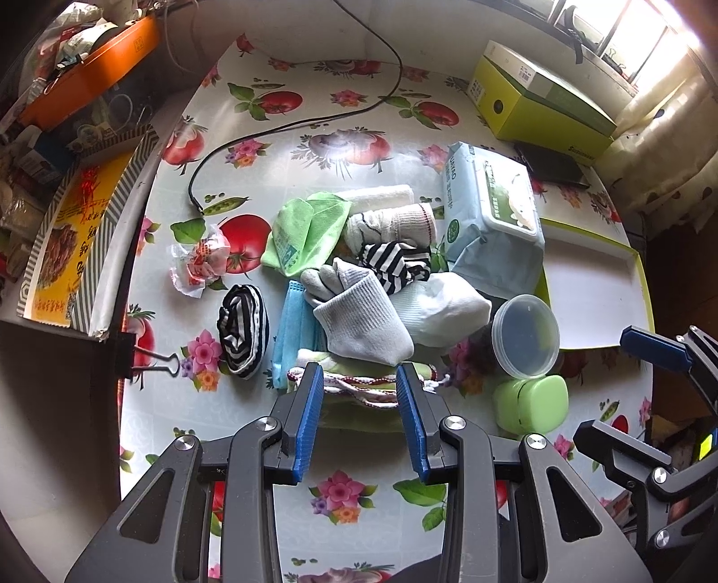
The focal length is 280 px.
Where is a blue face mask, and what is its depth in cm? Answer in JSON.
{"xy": [290, 332], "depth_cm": 20.8}
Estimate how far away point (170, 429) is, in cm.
20.3
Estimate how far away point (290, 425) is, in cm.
8.0
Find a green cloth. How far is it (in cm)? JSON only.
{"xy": [305, 231], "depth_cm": 23.5}
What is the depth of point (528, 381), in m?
0.193
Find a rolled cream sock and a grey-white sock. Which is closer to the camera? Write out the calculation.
Rolled cream sock: at (400, 220), depth ≈ 22.4 cm
Grey-white sock: at (359, 321), depth ≈ 18.7 cm
Compare the depths: 18.7 < 22.4
Closer: grey-white sock
